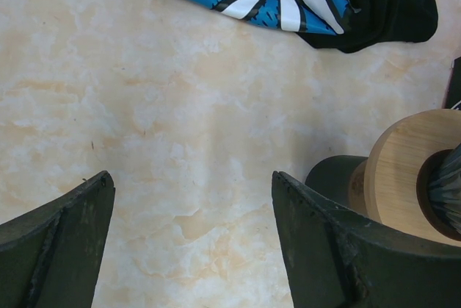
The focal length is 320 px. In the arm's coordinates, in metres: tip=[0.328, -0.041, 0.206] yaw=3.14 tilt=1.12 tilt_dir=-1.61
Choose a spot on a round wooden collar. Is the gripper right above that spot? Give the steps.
Round wooden collar: pixel (428, 133)
Spot straight below the gripper: (179, 202)
Error right in the image: about 0.166 m
Error up in the image: about 0.039 m
Image right, in the arm's axes = (cos(yaw), sin(yaw)) = (cos(3.14), sin(3.14)) = (-1.000, 0.002)
Image up, in the arm's axes = (-sin(yaw), cos(yaw)) = (-0.002, -1.000)
Move = error right * image right + error up * image up = 0.166 * (-1.000, 0.002) + 0.039 * (-0.002, -1.000) = (-0.166, -0.039) m
Target = tip + move = (0.328, -0.041) + (-0.166, -0.039) = (0.162, -0.080) m
Length of the move = sqrt((-0.166)^2 + (-0.039)^2) = 0.171 m
Lined up (within 0.02 m)? 0.171 >= 0.02, so no
